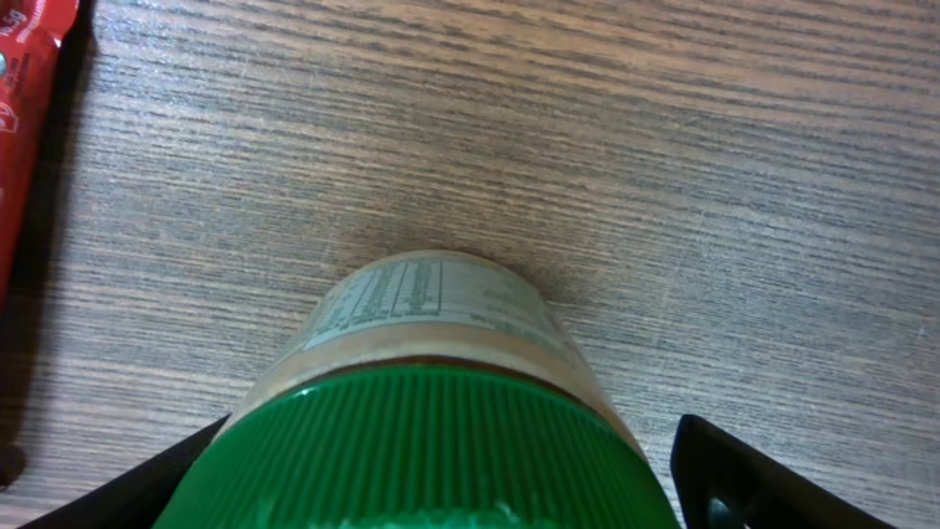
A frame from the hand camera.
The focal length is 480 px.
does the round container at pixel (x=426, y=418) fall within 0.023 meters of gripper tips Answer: Nope
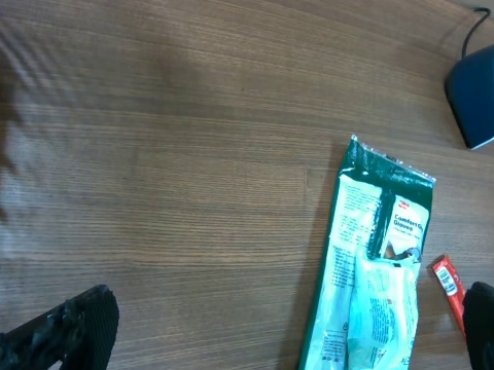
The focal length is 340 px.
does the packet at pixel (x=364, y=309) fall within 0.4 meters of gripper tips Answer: Yep
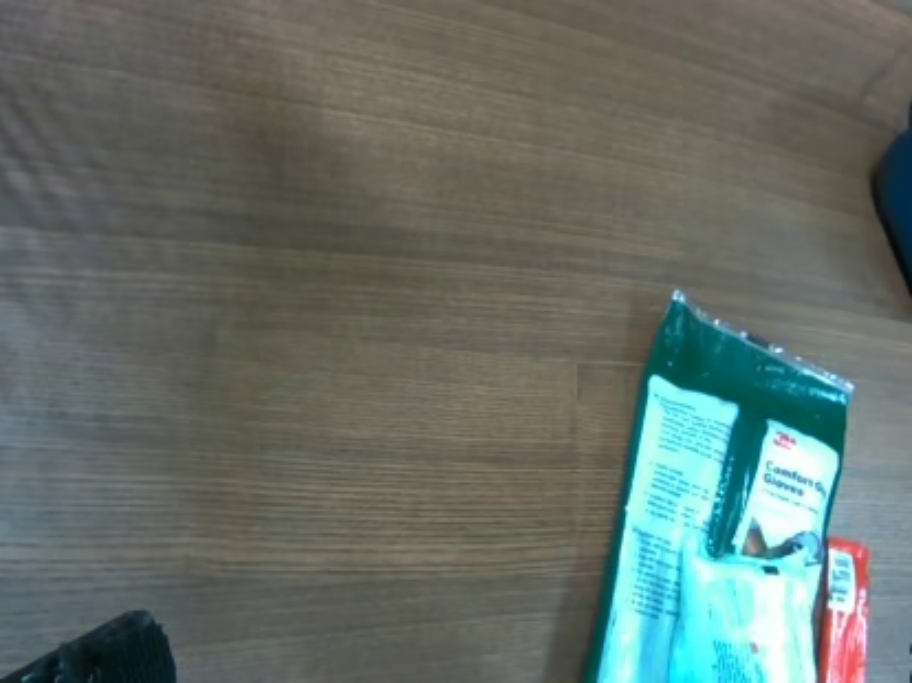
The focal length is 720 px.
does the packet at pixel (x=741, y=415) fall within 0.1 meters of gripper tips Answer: Nope
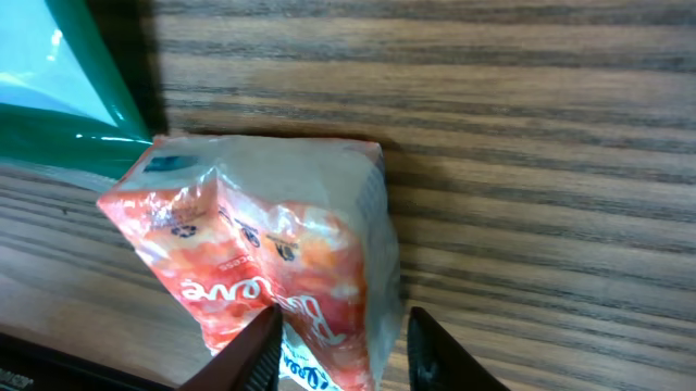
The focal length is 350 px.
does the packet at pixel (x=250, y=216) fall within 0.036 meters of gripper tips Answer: Nope
